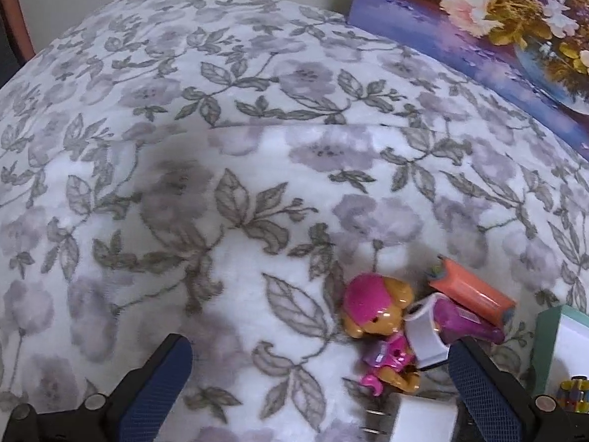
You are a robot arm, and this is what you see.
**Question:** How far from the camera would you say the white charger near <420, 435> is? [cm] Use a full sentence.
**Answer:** The white charger near <420, 435> has a depth from the camera of 15.1 cm.

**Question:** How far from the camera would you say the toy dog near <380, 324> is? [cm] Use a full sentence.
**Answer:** The toy dog near <380, 324> has a depth from the camera of 17.3 cm.

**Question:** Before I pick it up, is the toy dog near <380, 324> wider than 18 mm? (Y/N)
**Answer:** Y

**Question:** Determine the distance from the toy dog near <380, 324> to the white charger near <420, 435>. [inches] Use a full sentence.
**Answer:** The straight-line distance between the toy dog near <380, 324> and the white charger near <420, 435> is 2.9 in.

